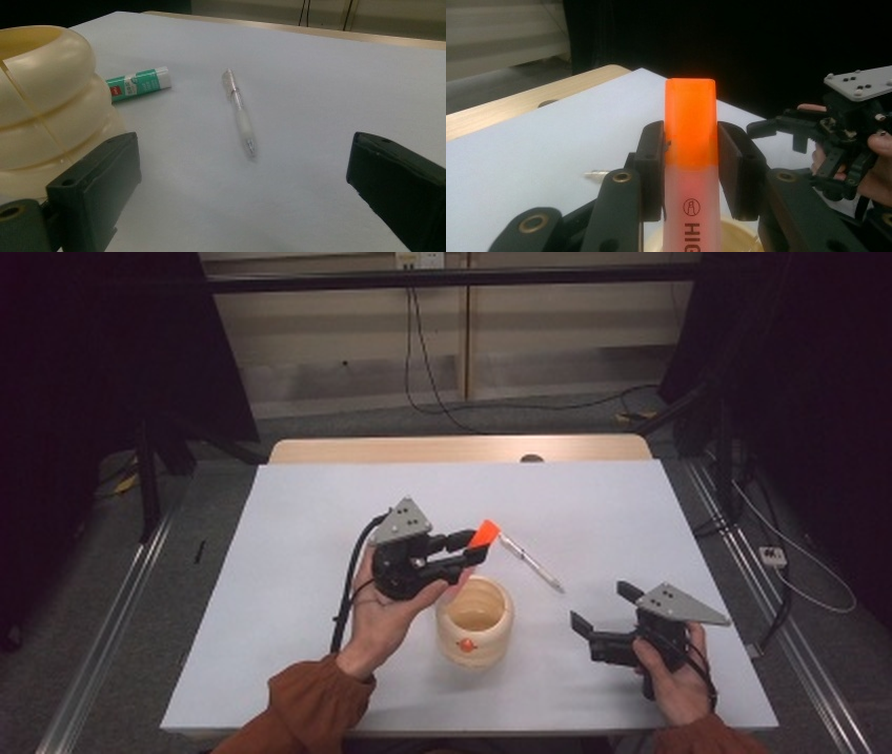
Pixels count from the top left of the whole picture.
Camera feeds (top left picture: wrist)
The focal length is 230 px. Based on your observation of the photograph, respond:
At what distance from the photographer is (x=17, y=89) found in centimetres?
11.9

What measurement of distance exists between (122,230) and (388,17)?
155.0 cm

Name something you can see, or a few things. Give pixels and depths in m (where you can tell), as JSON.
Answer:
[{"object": "pot", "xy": [47, 105], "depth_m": 0.133}, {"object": "white table", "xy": [316, 78], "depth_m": 0.272}, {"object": "clear pen", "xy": [239, 113]}, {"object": "green glue stick", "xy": [140, 83], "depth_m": 0.259}]

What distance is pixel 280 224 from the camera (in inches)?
5.62

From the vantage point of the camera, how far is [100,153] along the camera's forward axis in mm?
70

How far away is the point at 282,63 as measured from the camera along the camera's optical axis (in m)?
0.309

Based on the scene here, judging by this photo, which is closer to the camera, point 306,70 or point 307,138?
point 307,138

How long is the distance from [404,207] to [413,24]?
1547 mm

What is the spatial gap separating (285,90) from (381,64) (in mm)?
140

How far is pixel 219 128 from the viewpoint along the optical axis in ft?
0.707

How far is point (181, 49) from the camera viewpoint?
37.0 centimetres

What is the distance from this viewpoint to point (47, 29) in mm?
166

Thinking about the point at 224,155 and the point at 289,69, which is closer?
the point at 224,155

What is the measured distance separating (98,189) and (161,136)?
156 mm

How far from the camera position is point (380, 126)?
0.202 metres

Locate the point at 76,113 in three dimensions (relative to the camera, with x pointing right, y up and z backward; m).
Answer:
(-0.095, 0.008, -0.148)

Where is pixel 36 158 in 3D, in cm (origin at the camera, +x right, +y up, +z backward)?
(-11.6, -2.0, -14.1)

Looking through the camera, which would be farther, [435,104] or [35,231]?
[435,104]
